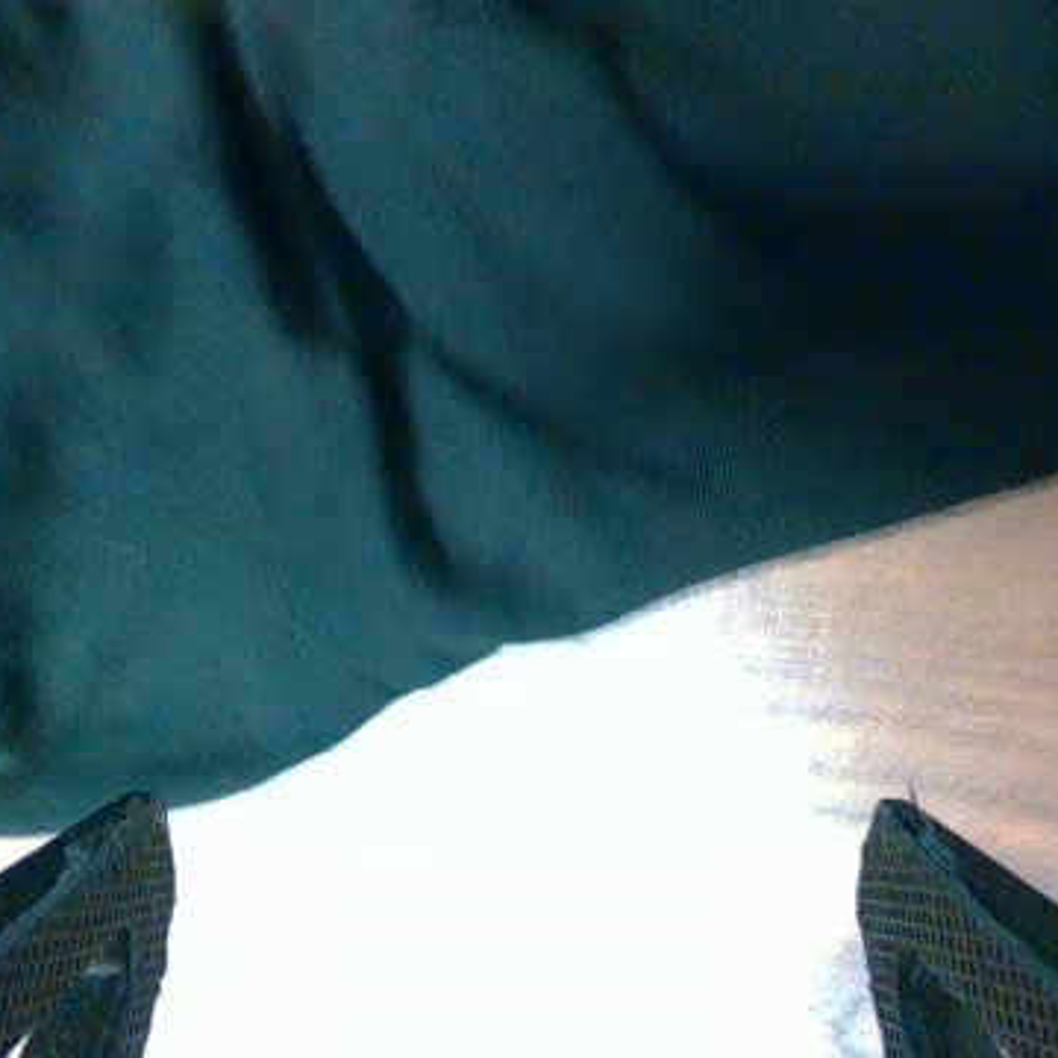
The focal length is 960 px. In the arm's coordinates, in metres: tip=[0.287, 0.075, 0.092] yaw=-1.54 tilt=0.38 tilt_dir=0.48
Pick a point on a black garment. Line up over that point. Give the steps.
Black garment: pixel (210, 362)
Spot straight below the gripper: (606, 649)
Gap right in the picture ≈ -0.070 m
Gap up in the picture ≈ 0.056 m
Picture right, in the arm's axes = (cos(yaw), sin(yaw)) = (cos(-1.54), sin(-1.54)) = (0.031, -1.000)
Picture up, in the arm's axes = (-sin(yaw), cos(yaw)) = (1.000, 0.031)
Move = gap right * picture right + gap up * picture up = -0.070 * (0.031, -1.000) + 0.056 * (1.000, 0.031) = (0.054, 0.072) m
Goal = tip + move = (0.287, 0.075) + (0.054, 0.072) = (0.341, 0.147) m
Length of the move = sqrt(0.054^2 + 0.072^2) = 0.090 m
Lined up already (within 0.02 m)? 0.090 >= 0.02, so no
